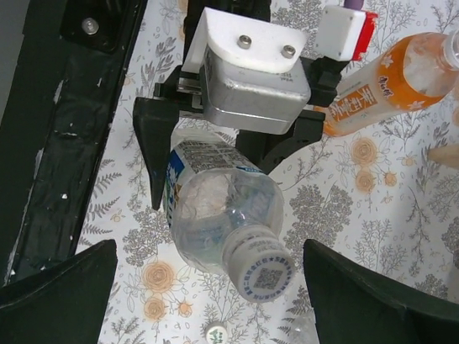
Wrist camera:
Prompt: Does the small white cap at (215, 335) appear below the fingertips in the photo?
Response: yes

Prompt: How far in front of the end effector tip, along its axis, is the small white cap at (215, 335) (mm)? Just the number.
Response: 64

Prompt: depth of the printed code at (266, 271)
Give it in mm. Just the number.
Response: 148

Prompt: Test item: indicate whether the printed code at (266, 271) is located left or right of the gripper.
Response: right

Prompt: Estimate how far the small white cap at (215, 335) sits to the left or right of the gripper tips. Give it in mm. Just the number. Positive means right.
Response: 6

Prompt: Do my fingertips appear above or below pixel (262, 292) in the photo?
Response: above

